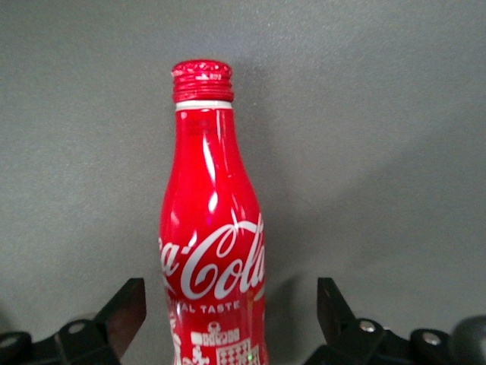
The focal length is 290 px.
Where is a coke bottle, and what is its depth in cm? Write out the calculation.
Position in the image: (211, 239)
Edge pixels: (161, 214), (260, 211)
Apparent size = √((260 − 161)² + (214 − 211)²) = 99 px
Physical size ≈ 4.4 cm
Depth = focal length × physical size / apparent size = 290 × 4.4 / 99 = 12.9 cm
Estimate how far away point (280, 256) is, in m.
0.178
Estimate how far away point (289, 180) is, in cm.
17.2
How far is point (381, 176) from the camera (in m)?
0.172
